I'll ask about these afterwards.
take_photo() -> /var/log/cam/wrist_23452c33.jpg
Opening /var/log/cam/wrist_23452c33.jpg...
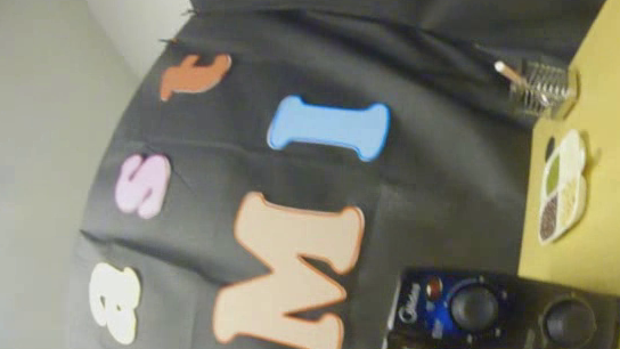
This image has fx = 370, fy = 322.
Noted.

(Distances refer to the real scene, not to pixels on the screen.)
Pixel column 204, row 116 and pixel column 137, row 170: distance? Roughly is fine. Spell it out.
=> Twelve inches
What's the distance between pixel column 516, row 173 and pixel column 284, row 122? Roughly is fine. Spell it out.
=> Twenty-four inches
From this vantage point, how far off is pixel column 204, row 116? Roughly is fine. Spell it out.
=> Forty-four inches
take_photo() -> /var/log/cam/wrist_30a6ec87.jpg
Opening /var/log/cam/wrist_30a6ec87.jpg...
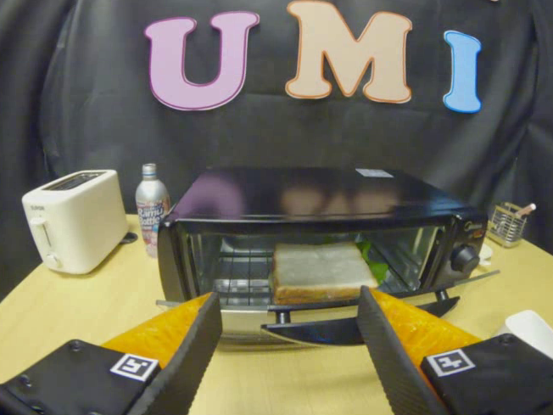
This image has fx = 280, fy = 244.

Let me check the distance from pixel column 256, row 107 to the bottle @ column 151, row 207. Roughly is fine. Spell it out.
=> Sixteen inches
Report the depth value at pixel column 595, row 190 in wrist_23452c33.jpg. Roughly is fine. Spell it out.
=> Fifteen inches
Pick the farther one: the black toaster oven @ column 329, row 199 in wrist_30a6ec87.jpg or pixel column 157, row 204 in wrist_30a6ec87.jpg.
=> Pixel column 157, row 204 in wrist_30a6ec87.jpg
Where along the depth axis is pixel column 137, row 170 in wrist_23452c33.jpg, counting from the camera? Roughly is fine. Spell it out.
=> Forty-five inches
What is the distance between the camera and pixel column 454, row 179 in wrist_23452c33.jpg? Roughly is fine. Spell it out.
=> Thirty-one inches
